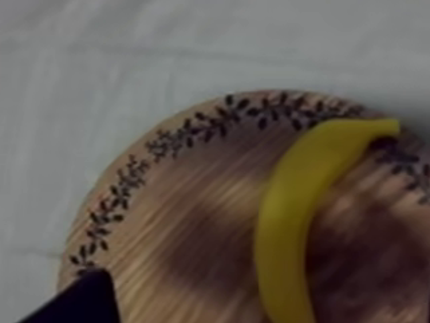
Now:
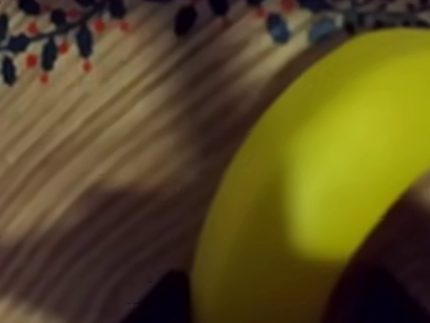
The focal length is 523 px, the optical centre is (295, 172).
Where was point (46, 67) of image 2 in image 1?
[206, 141]
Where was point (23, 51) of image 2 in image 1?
[196, 134]
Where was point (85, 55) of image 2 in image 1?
[223, 136]
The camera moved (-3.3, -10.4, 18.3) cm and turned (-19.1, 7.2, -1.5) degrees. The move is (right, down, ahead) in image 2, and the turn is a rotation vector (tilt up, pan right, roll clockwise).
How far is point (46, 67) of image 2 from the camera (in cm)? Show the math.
Same point in image 1: (206, 141)
Lens distortion: too large to triangulate
Depth: about 12.2 cm
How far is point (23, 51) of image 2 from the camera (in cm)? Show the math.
Same point in image 1: (196, 134)
Lens distortion: too large to triangulate
Depth: about 12.0 cm
